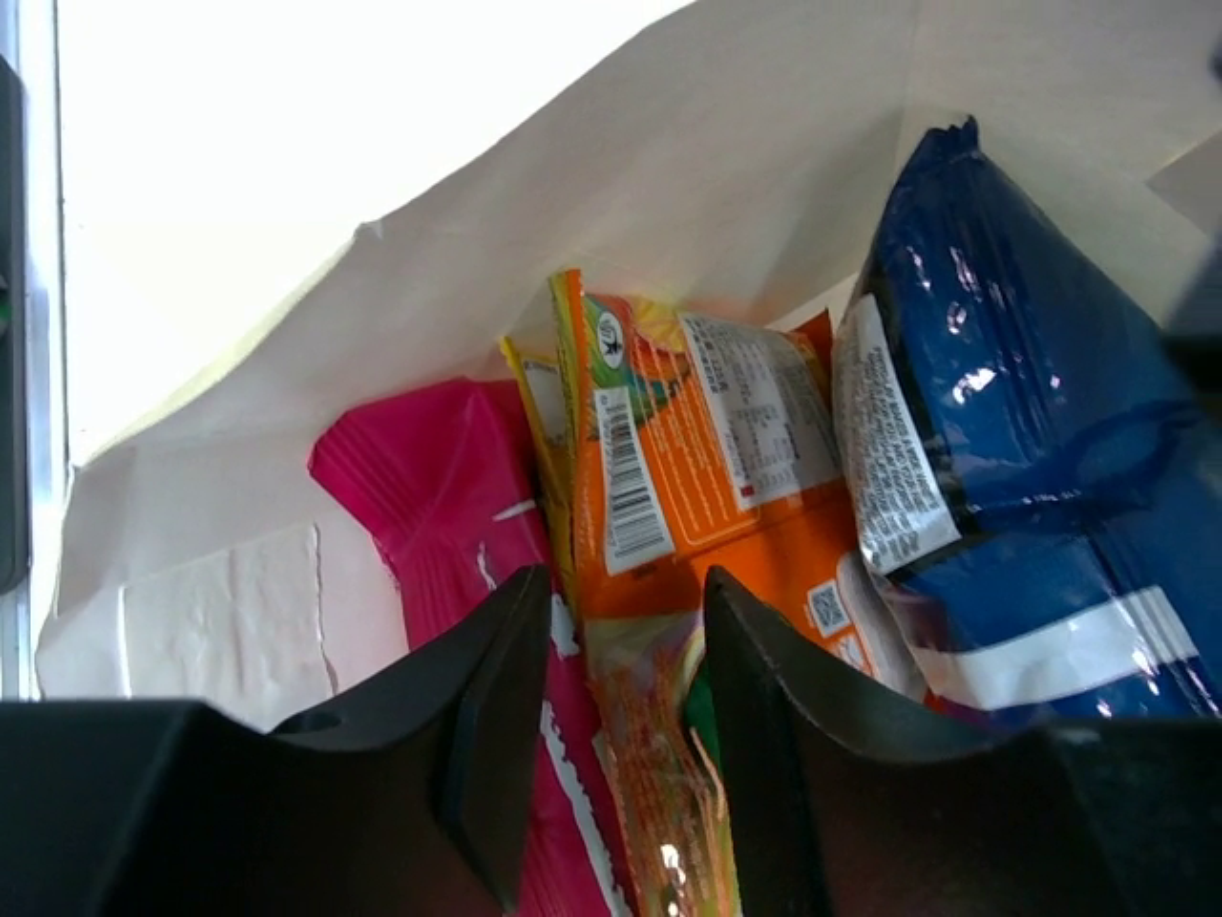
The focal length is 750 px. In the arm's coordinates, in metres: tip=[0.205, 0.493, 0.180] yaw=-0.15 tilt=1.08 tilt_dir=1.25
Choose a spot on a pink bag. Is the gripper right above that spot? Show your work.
Pink bag: at (430, 516)
Spot straight below the gripper: (610, 562)
Offset right in the image ≈ -0.036 m
Offset up in the image ≈ 0.011 m
Image right, in the arm's axes = (cos(yaw), sin(yaw)) = (cos(-0.15), sin(-0.15)) = (0.989, -0.149)
Image up, in the arm's axes = (-sin(yaw), cos(yaw)) = (0.149, 0.989)
Move = offset right * image right + offset up * image up = -0.036 * (0.989, -0.149) + 0.011 * (0.149, 0.989) = (-0.034, 0.016) m
Target = tip + move = (0.205, 0.493) + (-0.034, 0.016) = (0.171, 0.509) m
Length of the move = sqrt((-0.034)^2 + 0.016^2) = 0.038 m
Lined up (within 0.02 m)? 0.038 >= 0.02, so no
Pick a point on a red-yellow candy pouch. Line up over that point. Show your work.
Red-yellow candy pouch: at (697, 478)
Spot straight below the gripper: (610, 562)
Offset right in the image ≈ 0.024 m
Offset up in the image ≈ 0.021 m
Image right, in the arm's axes = (cos(yaw), sin(yaw)) = (cos(-0.15), sin(-0.15)) = (0.989, -0.149)
Image up, in the arm's axes = (-sin(yaw), cos(yaw)) = (0.149, 0.989)
Move = offset right * image right + offset up * image up = 0.024 * (0.989, -0.149) + 0.021 * (0.149, 0.989) = (0.027, 0.017) m
Target = tip + move = (0.205, 0.493) + (0.027, 0.017) = (0.232, 0.510) m
Length of the move = sqrt(0.027^2 + 0.017^2) = 0.032 m
Lined up before moving (within 0.02 m)? 0.032 >= 0.02, so no
